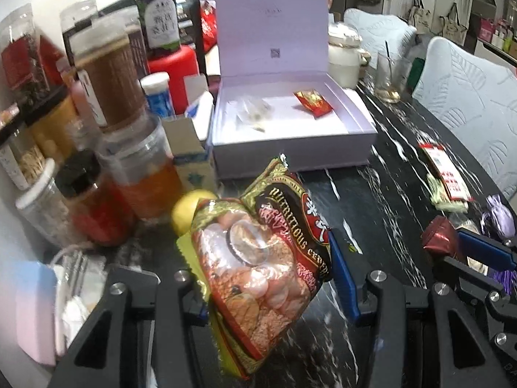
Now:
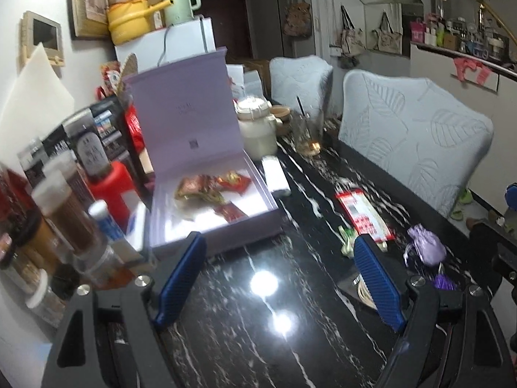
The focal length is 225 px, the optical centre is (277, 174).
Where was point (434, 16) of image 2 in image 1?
[504, 22]
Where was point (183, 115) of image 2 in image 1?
[271, 20]
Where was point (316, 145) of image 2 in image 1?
[396, 94]
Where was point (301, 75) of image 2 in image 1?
[378, 30]
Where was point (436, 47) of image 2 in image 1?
[501, 50]
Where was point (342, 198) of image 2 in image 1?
[426, 149]
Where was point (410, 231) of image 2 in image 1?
[489, 199]
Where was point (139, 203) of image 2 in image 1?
[205, 94]
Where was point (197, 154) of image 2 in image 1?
[276, 65]
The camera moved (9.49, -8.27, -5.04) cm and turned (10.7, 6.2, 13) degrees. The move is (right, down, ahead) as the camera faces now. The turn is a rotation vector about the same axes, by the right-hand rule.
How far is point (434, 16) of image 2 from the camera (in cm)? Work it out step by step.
In image 1: (504, 22)
Lens distortion: too large to triangulate
Depth by eye ≈ 118.3 cm
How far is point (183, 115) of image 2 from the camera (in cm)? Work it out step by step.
In image 1: (271, 20)
Lens distortion: too large to triangulate
Depth by eye ≈ 45.5 cm
